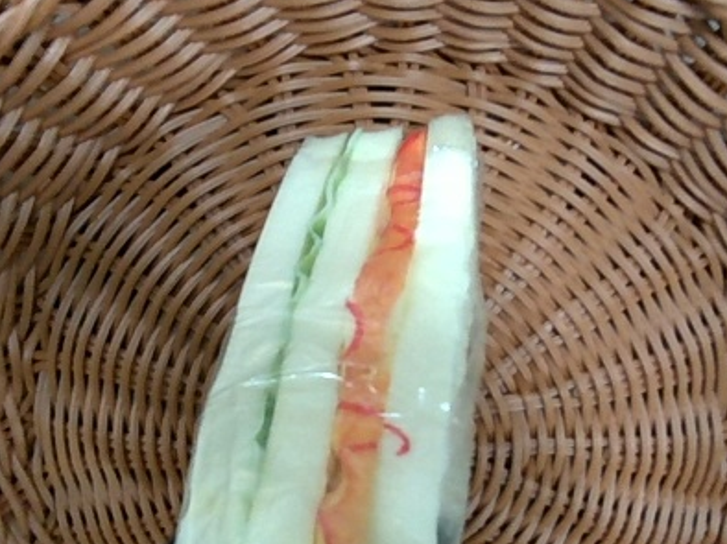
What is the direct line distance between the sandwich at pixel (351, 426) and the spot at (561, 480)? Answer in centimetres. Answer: Approximately 11.3 centimeters
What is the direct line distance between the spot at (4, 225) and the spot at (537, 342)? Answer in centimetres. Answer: Approximately 15.4 centimeters
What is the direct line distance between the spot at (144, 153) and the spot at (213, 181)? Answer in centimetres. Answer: Approximately 2.1 centimeters
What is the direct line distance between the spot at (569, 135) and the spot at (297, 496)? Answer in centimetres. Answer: Approximately 13.4 centimeters
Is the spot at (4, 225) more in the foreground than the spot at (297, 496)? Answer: No
